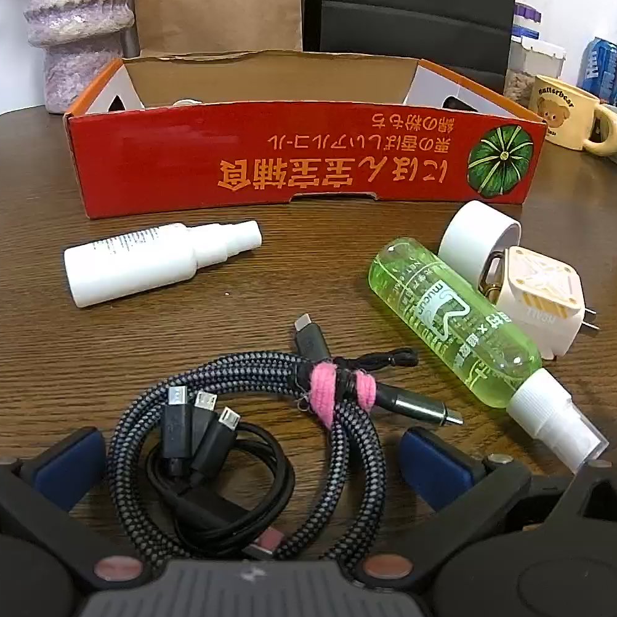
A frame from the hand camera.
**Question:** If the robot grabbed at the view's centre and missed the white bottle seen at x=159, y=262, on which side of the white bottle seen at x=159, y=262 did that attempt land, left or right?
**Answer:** right

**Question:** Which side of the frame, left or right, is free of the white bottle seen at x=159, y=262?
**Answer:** right

